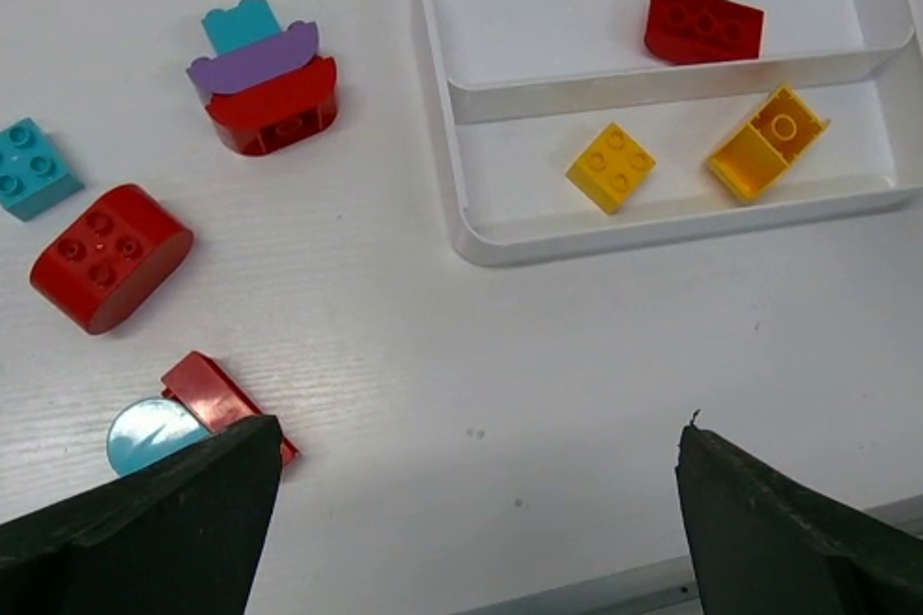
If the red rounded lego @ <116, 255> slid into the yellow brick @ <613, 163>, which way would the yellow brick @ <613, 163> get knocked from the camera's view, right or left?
right
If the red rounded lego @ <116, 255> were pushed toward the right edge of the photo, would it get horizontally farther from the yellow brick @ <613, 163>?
no
